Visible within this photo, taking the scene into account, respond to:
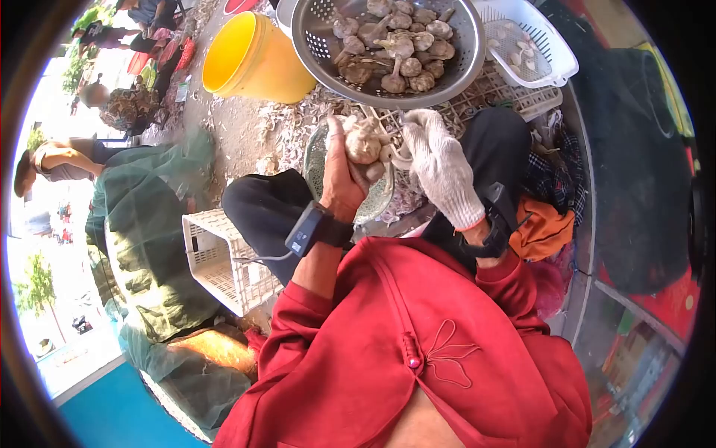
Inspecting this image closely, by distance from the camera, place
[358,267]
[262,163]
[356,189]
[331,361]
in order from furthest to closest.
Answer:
[262,163], [358,267], [356,189], [331,361]

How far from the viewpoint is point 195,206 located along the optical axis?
141.0cm

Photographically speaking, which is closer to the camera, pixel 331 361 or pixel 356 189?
pixel 331 361

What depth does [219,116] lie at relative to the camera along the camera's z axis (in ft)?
3.633

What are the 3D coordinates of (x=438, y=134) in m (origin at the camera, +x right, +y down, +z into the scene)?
(0.091, -0.107, 0.233)

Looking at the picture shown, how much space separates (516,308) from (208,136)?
1567 mm

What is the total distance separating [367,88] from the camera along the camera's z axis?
1.358 feet

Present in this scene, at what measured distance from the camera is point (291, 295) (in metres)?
0.318

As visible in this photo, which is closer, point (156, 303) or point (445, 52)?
point (445, 52)

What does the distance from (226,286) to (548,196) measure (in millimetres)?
1380

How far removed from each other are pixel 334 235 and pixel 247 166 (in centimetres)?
97.9

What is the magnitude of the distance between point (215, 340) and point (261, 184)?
1364 millimetres

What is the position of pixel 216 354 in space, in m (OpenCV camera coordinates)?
(-0.897, 0.795, 1.088)

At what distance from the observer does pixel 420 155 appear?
0.240m

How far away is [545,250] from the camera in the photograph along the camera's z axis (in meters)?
0.531

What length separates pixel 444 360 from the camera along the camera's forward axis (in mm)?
180

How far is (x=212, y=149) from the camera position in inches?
46.85

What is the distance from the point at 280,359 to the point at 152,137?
2.647m

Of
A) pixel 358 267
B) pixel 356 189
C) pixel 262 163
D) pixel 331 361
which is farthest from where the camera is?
pixel 262 163

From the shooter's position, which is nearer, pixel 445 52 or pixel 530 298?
pixel 530 298

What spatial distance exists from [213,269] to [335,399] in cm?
127.1

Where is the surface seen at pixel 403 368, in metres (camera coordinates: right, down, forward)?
(0.043, 0.135, 0.189)

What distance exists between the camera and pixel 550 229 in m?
0.474
